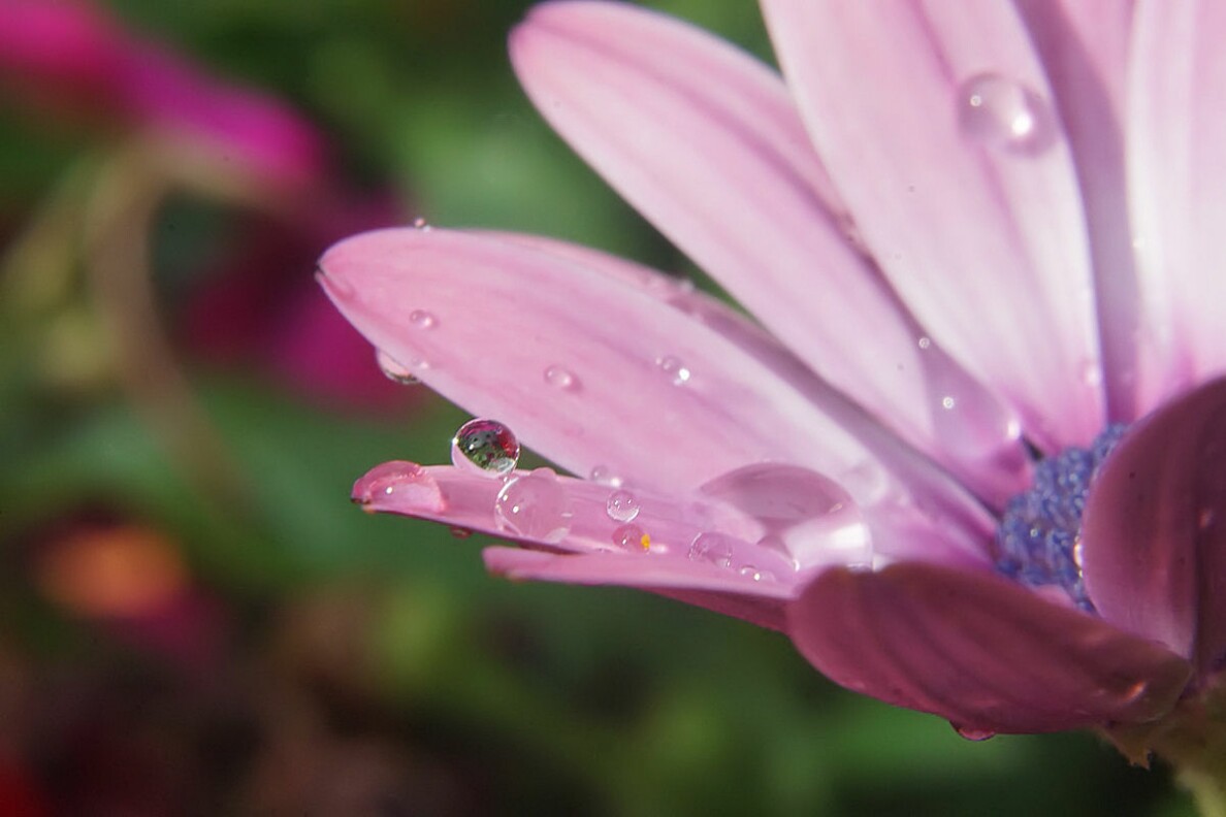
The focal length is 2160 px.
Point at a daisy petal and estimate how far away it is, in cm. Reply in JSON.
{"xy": [610, 371], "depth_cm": 8.1}
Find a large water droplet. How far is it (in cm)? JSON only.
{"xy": [798, 514], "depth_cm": 7.6}
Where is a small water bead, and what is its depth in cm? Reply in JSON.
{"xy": [1004, 115], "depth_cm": 8.9}
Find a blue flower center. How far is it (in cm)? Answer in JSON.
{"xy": [1052, 520], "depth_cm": 8.9}
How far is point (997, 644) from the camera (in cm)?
6.3
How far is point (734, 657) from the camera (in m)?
0.125
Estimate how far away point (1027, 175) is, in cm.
9.0
